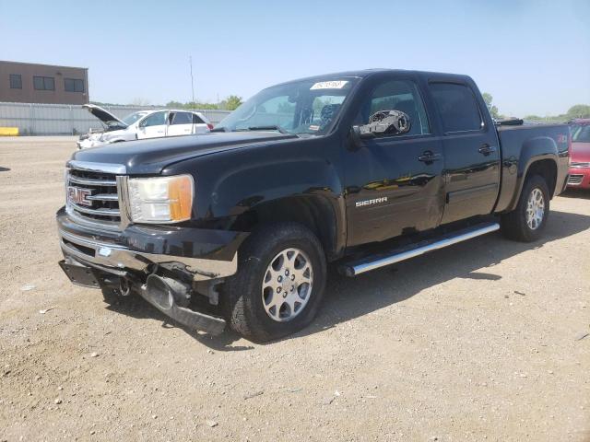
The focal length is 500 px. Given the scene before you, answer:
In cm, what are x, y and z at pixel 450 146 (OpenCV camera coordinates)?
(148, -71, 479)

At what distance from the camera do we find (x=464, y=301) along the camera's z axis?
4344 millimetres

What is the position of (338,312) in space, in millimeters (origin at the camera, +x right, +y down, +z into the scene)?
(356, 746, 4082)

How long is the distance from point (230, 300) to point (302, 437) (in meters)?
1.11

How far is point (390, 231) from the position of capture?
4.32 m

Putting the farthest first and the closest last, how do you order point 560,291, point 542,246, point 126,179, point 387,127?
1. point 542,246
2. point 560,291
3. point 387,127
4. point 126,179

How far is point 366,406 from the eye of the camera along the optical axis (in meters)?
2.81

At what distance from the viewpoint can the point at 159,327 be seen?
12.4ft

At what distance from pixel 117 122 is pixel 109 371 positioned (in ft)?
45.6

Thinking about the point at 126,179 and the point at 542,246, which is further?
the point at 542,246

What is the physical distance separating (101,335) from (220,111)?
3970 centimetres

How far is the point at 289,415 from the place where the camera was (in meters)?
2.72

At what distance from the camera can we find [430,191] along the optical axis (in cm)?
456

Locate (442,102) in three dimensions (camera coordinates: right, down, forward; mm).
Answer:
(1459, -1175, 4980)

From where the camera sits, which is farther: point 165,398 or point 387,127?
point 387,127

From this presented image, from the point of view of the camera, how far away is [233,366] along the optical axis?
3.25 metres

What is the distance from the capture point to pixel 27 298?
427 centimetres

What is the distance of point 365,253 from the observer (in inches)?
174

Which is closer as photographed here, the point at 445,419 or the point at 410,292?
the point at 445,419

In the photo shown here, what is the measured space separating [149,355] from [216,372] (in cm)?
52

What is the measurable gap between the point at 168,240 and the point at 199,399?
0.94 metres

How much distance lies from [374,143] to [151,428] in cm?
267

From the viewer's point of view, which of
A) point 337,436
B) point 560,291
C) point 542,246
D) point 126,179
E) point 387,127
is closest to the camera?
point 337,436
